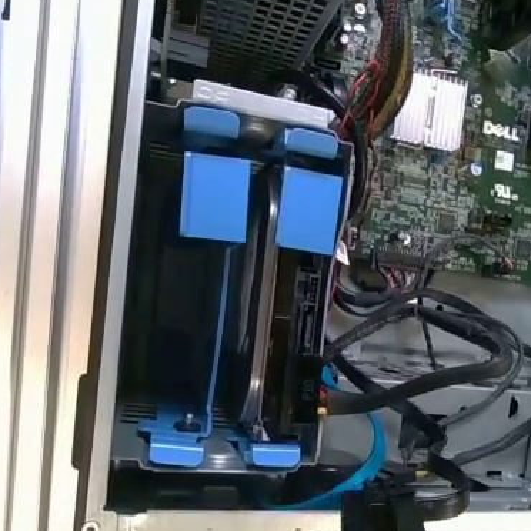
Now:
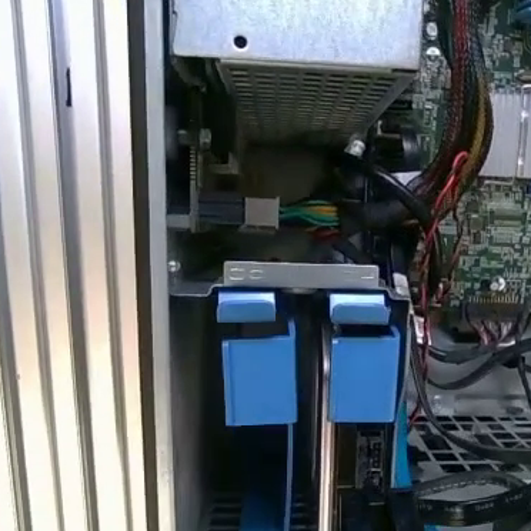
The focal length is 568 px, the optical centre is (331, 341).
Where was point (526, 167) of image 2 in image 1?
[432, 137]
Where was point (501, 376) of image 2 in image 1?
[403, 328]
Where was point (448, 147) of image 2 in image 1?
[375, 83]
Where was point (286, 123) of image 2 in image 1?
[237, 33]
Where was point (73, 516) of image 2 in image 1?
out of view
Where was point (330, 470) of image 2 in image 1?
[270, 300]
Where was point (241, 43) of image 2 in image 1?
out of view
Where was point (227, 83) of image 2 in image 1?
out of view
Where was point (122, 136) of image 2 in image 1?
[62, 53]
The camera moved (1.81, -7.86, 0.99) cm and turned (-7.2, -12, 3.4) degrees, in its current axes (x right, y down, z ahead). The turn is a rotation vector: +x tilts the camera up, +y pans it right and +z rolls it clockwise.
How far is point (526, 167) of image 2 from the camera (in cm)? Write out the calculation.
Match in image 1: (432, 137)
Lens distortion: small
Corrected for the turn = (432, 137) rotated by (7.2, 12, -3.4) degrees = (555, 26)
Disparity in y = 26 - 167 = -141 px
Pixels from centre = 26 - 341 = -315 px
Depth = (focal length * move down - pixels from centre * move ahead) / disparity = (568 * (-7.86) - (-315) * 0.99) / (-141) = (-4464.48 - (-311.85)) / (-141) = -4152.63 / (-141) = 29.5 cm
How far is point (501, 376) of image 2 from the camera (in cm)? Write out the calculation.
Match in image 1: (403, 328)
Lens distortion: small
Corrected for the turn = (403, 328) rotated by (7.2, 12, -3.4) degrees = (528, 245)
Disparity in y = 245 - 376 = -131 px
Pixels from centre = 245 - 341 = -96 px
Depth = (focal length * move down - pixels from centre * move ahead) / disparity = (568 * (-7.86) - (-96) * 0.99) / (-131) = (-4464.48 - (-95.04)) / (-131) = -4369.44 / (-131) = 33.4 cm
